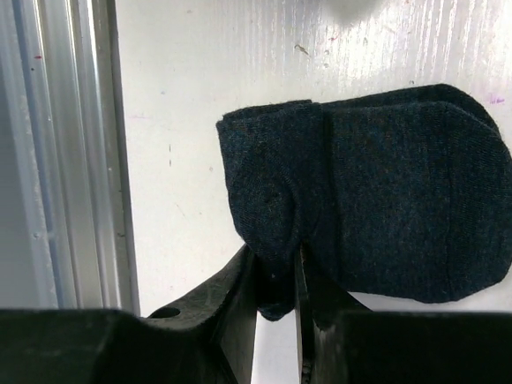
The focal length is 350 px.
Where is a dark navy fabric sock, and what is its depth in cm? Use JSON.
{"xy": [395, 183], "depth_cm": 13.2}
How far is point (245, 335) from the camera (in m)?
0.11
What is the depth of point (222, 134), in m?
0.12
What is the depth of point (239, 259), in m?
0.12
